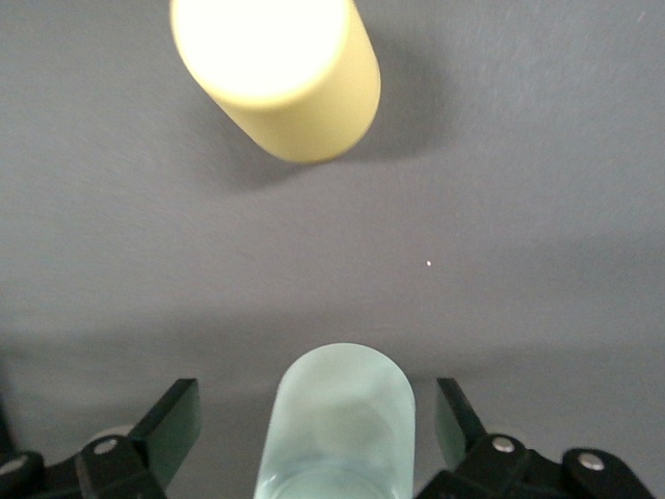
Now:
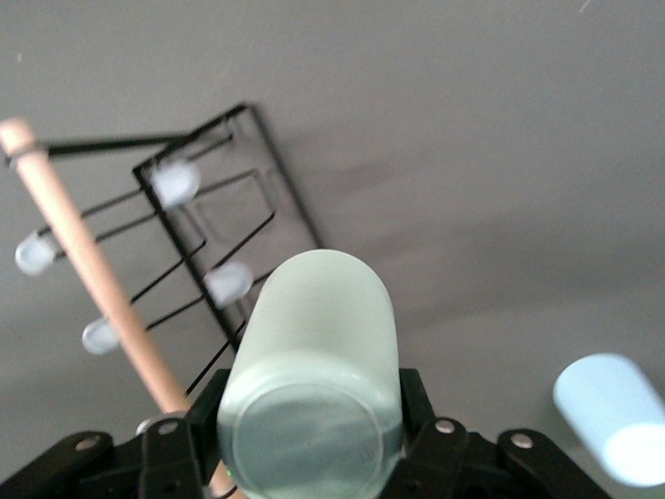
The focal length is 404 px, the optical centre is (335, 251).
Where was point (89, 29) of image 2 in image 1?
out of view
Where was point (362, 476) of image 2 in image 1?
moved
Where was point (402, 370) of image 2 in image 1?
on the gripper
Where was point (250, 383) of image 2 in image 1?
moved
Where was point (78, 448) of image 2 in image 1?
on the gripper
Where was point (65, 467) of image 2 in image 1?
on the gripper
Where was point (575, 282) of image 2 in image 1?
out of view
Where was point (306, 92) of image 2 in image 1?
[48, 292]
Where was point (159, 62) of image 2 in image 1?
out of view
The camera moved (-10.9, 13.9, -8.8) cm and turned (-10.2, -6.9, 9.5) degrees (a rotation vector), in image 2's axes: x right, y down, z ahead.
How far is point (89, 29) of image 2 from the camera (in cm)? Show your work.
Same point in image 1: out of view, so can't triangulate
Estimated depth ≈ 34.8 cm
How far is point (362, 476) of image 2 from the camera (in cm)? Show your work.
Same point in image 1: it moved, so can't triangulate
Estimated depth ≈ 12.1 cm
